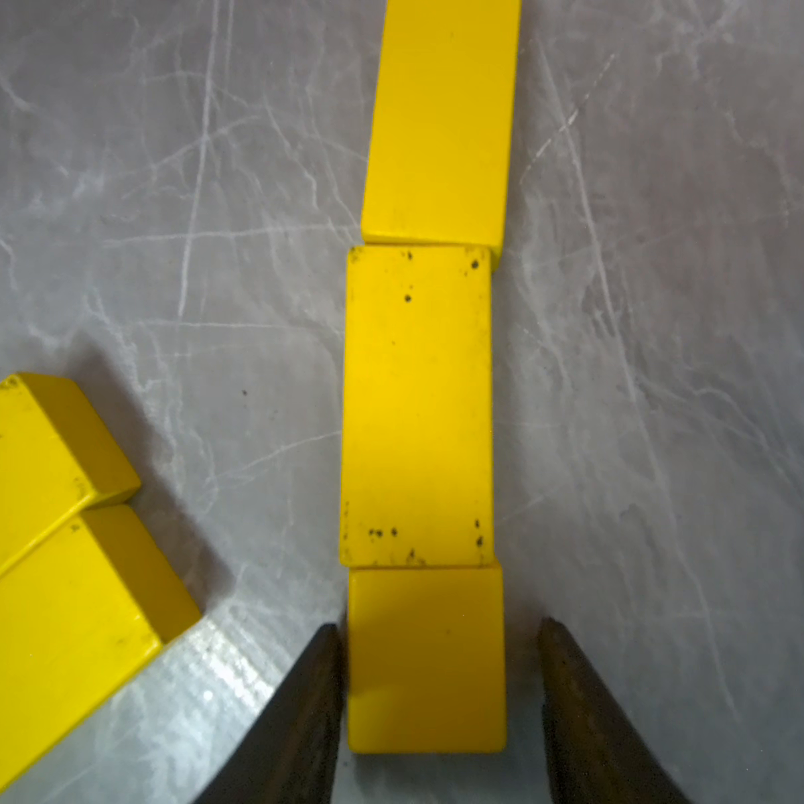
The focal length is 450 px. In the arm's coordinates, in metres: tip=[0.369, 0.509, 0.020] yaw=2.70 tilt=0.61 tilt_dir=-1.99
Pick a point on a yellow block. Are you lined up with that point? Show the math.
Yellow block: pixel (31, 657)
Going straight down, the gripper lands at: (446, 650)
Error right in the image ≈ -0.080 m
Error up in the image ≈ 0.001 m
Image right, in the arm's axes = (cos(yaw), sin(yaw)) = (cos(2.70), sin(2.70)) = (-0.904, 0.427)
Image up, in the arm's axes = (-sin(yaw), cos(yaw)) = (-0.427, -0.904)
Move = error right · image right + error up · image up = -0.080 · (-0.904, 0.427) + 0.001 · (-0.427, -0.904) = (0.072, -0.035) m
Goal = tip + move = (0.369, 0.509) + (0.072, -0.035) = (0.441, 0.474) m
Length of the move = √(0.072² + (-0.035)²) = 0.080 m
Lined up (within 0.02 m)? 0.080 ≥ 0.02, so no
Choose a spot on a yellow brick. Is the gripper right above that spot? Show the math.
Yellow brick: pixel (446, 74)
Going straight down, the gripper lands at: (446, 650)
Error right in the image ≈ -0.001 m
Error up in the image ≈ 0.118 m
Image right, in the arm's axes = (cos(yaw), sin(yaw)) = (cos(2.70), sin(2.70)) = (-0.904, 0.427)
Image up, in the arm's axes = (-sin(yaw), cos(yaw)) = (-0.427, -0.904)
Move = error right · image right + error up · image up = -0.001 · (-0.904, 0.427) + 0.118 · (-0.427, -0.904) = (-0.049, -0.107) m
Goal = tip + move = (0.369, 0.509) + (-0.049, -0.107) = (0.320, 0.402) m
Length of the move = √((-0.049)² + (-0.107)²) = 0.118 m
Lined up (within 0.02 m)? 0.118 ≥ 0.02, so no
